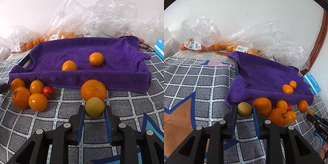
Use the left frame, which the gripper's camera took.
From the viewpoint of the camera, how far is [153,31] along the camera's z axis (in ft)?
0.93

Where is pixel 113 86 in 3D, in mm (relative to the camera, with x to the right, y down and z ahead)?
(56, 9, 158)

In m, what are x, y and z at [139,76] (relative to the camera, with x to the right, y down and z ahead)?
(0.102, -0.011, 0.140)

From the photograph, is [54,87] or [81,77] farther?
[54,87]

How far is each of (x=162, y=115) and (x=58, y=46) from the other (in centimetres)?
36.3

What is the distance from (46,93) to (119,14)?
0.33m

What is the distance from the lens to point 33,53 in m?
0.27

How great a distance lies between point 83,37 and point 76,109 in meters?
0.26

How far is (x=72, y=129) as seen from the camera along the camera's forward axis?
0.240ft

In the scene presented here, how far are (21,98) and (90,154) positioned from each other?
13.9 cm

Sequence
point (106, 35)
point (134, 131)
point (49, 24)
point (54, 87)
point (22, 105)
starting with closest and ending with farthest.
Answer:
point (134, 131) < point (22, 105) < point (54, 87) < point (106, 35) < point (49, 24)

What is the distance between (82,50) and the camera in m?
0.29

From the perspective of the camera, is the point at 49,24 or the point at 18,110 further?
the point at 49,24

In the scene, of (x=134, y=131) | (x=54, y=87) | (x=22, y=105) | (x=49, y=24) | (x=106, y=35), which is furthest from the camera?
(x=49, y=24)

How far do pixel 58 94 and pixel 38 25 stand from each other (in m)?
0.49

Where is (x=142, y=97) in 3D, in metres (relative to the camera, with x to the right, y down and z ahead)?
(0.112, 0.029, 0.141)

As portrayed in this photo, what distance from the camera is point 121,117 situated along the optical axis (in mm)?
123

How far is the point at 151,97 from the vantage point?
13.6cm

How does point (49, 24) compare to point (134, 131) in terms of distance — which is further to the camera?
point (49, 24)

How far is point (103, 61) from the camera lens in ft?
0.72

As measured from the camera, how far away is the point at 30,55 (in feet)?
0.84

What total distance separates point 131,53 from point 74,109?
0.20 m

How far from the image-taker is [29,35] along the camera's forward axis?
1.207 ft
